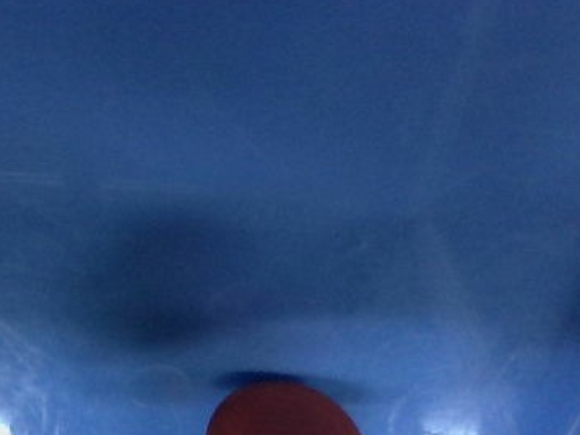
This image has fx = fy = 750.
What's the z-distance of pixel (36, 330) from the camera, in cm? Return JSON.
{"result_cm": 16.8}

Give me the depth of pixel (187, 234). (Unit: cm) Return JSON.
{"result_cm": 15.8}

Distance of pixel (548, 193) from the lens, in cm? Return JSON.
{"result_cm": 16.3}

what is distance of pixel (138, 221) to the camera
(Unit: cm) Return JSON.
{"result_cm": 15.4}

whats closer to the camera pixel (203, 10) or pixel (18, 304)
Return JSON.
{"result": "pixel (203, 10)"}

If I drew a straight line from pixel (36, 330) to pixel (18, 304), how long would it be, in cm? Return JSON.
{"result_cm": 0.9}

